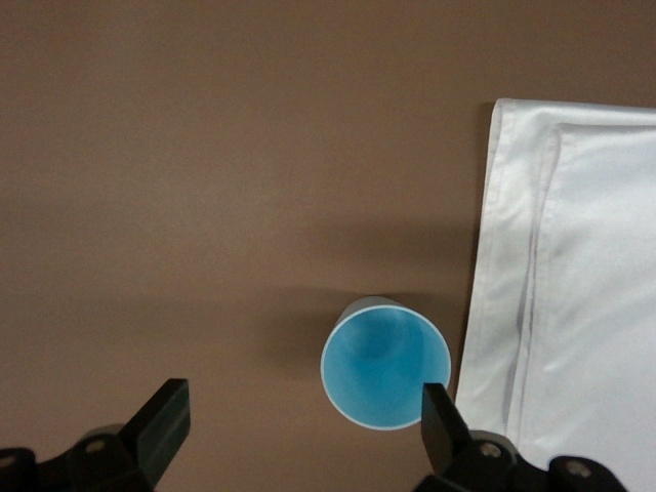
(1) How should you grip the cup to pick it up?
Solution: Gently, by its rim or sides
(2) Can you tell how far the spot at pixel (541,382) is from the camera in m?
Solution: 0.313 metres
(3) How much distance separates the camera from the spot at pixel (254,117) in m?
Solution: 0.306 metres
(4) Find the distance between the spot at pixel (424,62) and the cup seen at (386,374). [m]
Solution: 0.238 metres
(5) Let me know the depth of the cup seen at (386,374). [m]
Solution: 0.295 metres
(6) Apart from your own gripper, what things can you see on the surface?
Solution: I can see a cup with a blue inside and a folded white cloth.
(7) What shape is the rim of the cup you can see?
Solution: The cup's rim is round.
